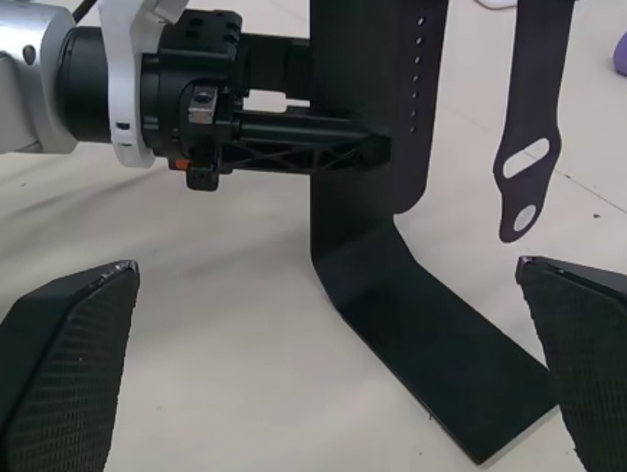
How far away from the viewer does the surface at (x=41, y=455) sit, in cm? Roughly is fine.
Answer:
Approx. 6cm
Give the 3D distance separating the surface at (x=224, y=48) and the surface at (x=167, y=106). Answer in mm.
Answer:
Approx. 30mm
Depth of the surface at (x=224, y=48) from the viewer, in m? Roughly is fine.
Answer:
Approx. 0.21m
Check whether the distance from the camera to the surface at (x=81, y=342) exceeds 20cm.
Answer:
No
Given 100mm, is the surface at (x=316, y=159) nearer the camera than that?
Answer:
No
